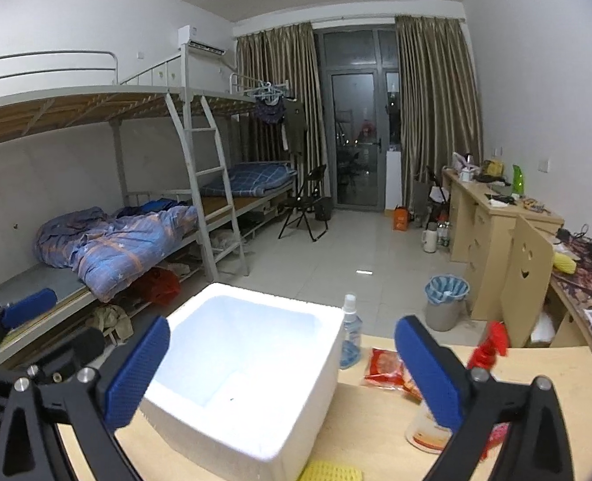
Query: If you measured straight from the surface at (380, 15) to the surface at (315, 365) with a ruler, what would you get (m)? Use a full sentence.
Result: Measured in 3D, the distance from the surface at (380, 15) to the surface at (315, 365) is 4.01 m.
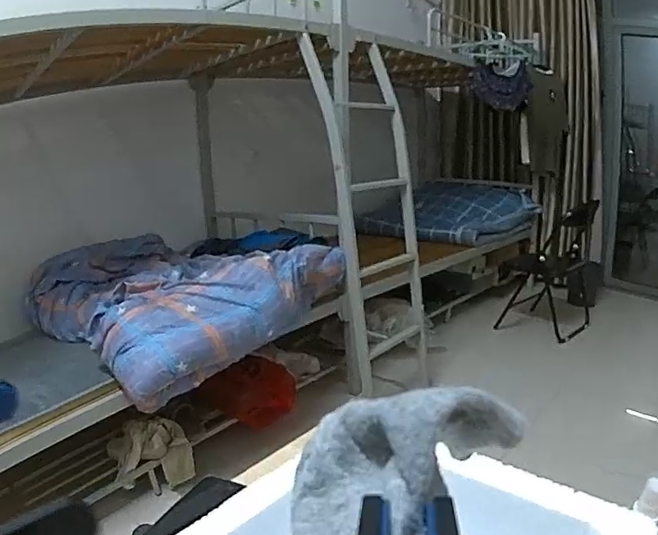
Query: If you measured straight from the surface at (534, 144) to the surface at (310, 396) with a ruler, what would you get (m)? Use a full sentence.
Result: Measured in 3D, the distance from the surface at (534, 144) to the surface at (310, 396) is 2.18 m.
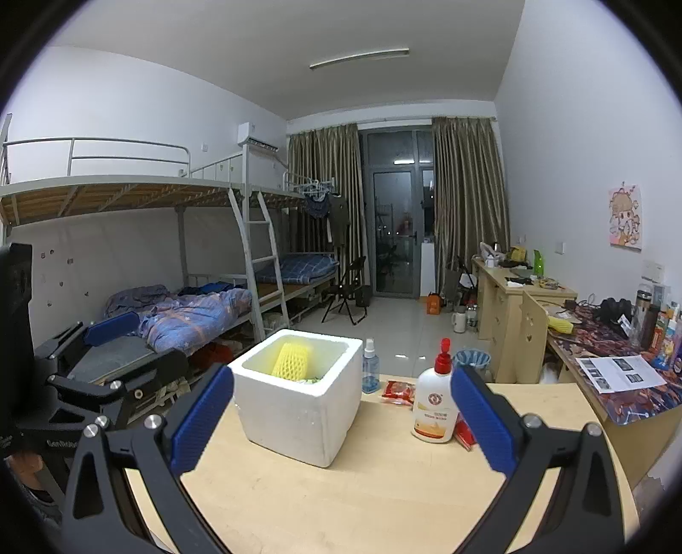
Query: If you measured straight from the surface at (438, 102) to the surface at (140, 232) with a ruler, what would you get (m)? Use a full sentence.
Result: Measured in 3D, the distance from the surface at (438, 102) to the surface at (140, 232) is 4.19 m.
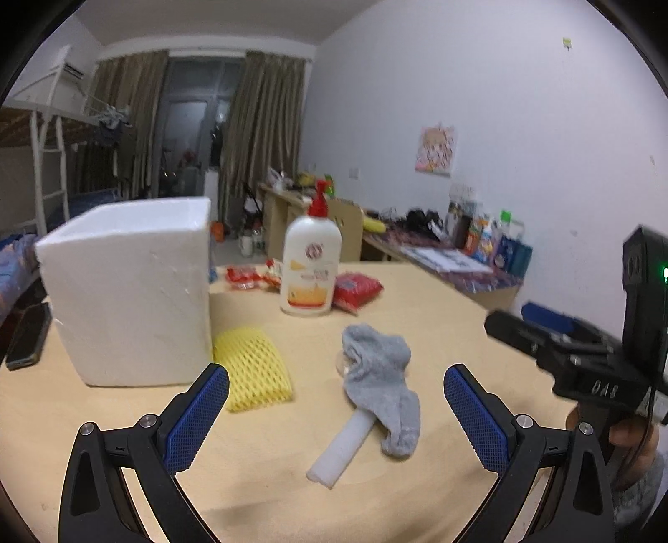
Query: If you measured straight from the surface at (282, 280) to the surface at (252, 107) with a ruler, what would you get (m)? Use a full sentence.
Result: Measured in 3D, the distance from the surface at (282, 280) to the surface at (252, 107) is 3.58 m.
